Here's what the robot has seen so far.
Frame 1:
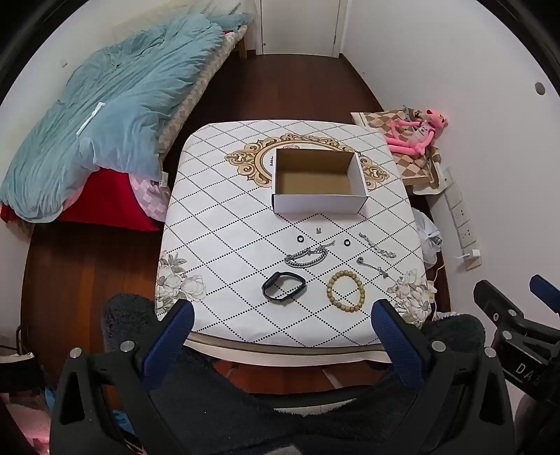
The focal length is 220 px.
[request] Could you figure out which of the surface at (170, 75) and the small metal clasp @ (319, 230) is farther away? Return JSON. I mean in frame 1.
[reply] {"value": "surface at (170, 75)"}
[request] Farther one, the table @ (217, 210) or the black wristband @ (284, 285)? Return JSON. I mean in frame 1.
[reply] {"value": "table"}
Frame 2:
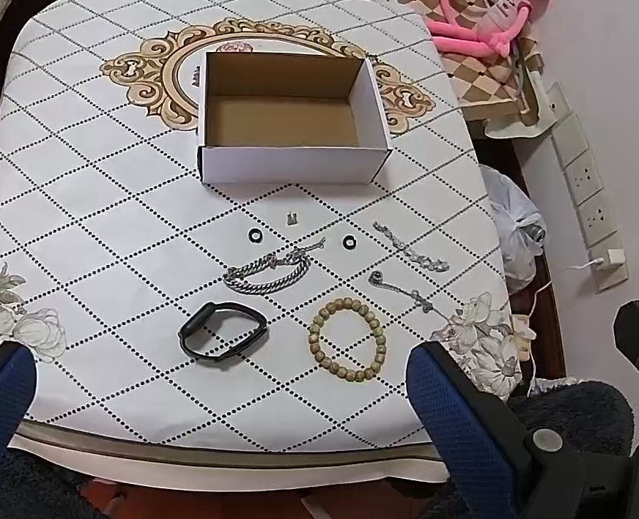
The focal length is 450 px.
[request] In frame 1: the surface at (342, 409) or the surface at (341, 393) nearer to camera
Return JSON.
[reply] {"value": "surface at (342, 409)"}
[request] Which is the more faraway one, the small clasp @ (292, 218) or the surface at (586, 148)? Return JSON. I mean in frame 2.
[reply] {"value": "surface at (586, 148)"}
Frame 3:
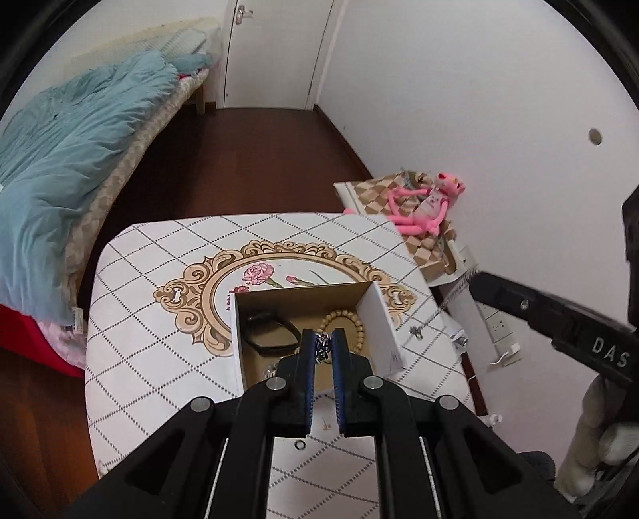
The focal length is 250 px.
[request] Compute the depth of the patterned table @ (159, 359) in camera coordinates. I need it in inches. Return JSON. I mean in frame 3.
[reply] {"value_in": 10.0}
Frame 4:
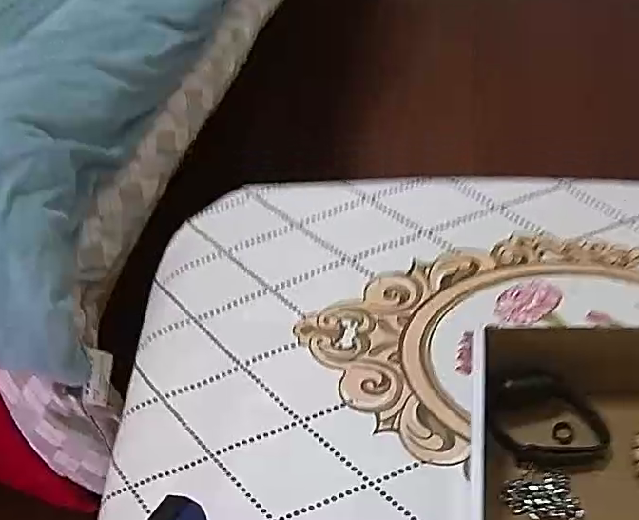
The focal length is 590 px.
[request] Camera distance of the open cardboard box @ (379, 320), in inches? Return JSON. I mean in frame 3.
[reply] {"value_in": 11.9}
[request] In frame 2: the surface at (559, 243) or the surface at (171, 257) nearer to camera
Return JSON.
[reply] {"value": "surface at (171, 257)"}
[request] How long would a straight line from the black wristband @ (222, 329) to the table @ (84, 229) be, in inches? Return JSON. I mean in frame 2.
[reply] {"value_in": 6.7}
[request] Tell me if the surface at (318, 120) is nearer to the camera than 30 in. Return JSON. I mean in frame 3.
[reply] {"value": false}
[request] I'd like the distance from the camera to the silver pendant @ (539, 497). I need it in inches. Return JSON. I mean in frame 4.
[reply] {"value_in": 11.7}
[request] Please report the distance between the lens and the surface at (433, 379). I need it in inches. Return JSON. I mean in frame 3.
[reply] {"value_in": 12.7}
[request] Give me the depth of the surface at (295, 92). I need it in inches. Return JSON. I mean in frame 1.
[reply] {"value_in": 54.5}
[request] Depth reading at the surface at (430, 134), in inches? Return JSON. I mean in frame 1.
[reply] {"value_in": 27.5}
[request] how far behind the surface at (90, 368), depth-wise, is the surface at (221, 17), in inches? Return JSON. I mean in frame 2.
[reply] {"value_in": 6.7}
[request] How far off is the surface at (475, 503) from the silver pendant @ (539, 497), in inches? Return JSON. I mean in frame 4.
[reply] {"value_in": 3.2}
